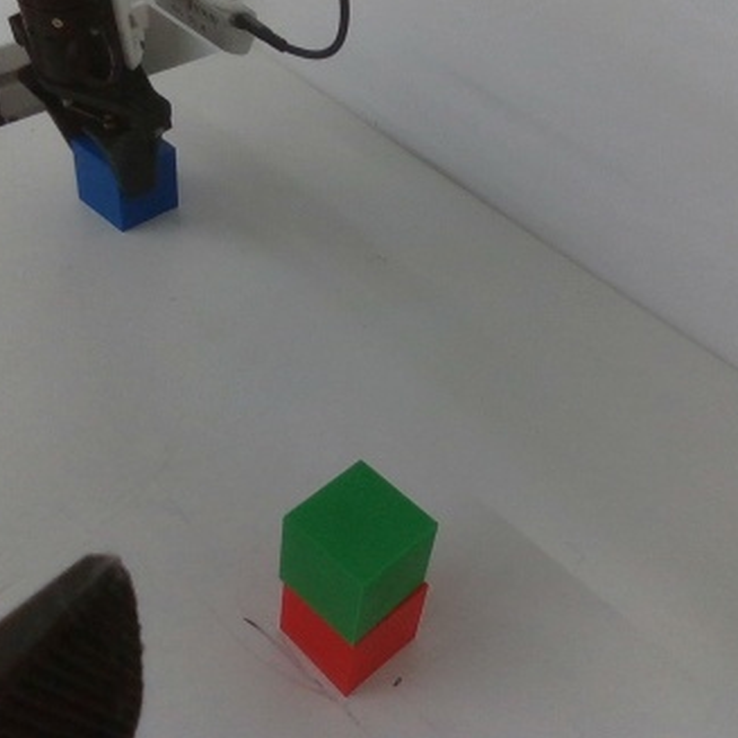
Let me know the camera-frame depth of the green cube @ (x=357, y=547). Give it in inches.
about 17.2 in
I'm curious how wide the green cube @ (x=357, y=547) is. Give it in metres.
about 0.064 m
